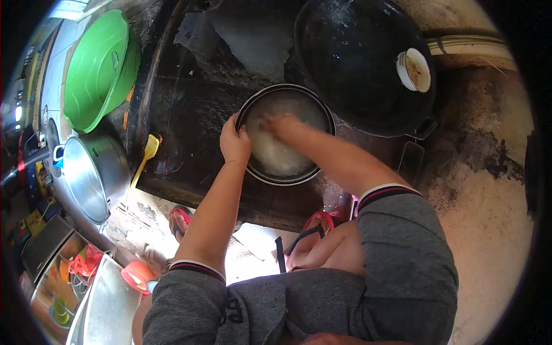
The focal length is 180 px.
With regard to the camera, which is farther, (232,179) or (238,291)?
(232,179)

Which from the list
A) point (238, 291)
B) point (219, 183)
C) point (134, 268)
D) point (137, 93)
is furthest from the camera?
point (134, 268)

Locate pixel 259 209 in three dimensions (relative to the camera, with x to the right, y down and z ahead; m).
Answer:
(-0.031, 0.112, 0.596)

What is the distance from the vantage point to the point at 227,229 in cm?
28.8

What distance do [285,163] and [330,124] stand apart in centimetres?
15.4

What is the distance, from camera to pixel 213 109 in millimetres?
489

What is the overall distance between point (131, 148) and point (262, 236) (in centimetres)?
54.7

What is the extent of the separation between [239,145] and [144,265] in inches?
34.62

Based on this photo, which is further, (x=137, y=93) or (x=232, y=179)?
(x=137, y=93)

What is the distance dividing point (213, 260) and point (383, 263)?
23.5 cm

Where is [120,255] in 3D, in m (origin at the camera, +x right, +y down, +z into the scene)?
(-0.916, 0.491, 0.712)

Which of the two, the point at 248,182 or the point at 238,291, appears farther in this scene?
the point at 248,182

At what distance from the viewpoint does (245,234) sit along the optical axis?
551mm

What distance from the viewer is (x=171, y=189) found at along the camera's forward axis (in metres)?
0.554

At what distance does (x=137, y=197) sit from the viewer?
1.718ft

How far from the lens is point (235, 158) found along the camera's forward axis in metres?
0.353

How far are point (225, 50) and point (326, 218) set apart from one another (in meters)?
0.614

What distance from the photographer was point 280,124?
1.344 feet

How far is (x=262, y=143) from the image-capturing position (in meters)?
0.474

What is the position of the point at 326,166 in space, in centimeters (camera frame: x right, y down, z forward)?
(10.3, -1.8, 30.6)

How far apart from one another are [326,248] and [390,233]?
175 mm

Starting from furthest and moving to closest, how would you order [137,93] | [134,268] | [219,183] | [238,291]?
[134,268] > [137,93] > [219,183] > [238,291]

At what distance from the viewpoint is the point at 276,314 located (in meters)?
0.148
